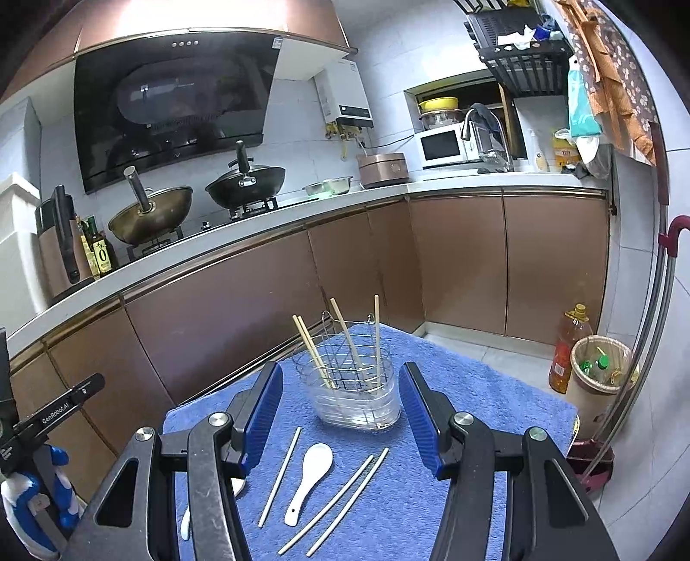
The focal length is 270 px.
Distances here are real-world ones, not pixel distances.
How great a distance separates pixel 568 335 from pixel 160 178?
1.759 meters

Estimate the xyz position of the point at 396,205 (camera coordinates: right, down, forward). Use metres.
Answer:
(0.241, -0.416, 1.088)

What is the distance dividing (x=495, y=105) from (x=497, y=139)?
36.9cm

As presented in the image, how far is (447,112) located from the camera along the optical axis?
1253mm

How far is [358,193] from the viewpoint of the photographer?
910 millimetres

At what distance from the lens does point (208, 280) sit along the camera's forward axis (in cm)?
60.7

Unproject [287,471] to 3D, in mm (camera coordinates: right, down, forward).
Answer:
(-78, 252, 329)

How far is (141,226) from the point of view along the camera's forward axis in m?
0.612

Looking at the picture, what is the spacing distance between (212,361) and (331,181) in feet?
3.262

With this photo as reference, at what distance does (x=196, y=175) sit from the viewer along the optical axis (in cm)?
99.7

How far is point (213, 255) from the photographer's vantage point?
0.605 metres

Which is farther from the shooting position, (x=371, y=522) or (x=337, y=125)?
(x=337, y=125)

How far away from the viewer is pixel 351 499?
0.876 ft

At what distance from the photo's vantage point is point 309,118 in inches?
52.83

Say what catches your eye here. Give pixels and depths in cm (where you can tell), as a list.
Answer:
- microwave (444,146): 133.6 cm
- white spoon (308,479): 30.1 cm
- blue towel (474,388): 39.5 cm
- clear utensil holder (355,390)
- oil bottle (566,345): 69.3 cm
- bin (599,380)

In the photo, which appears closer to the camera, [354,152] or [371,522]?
[371,522]

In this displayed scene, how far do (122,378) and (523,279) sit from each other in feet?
4.508

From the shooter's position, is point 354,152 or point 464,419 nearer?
point 464,419
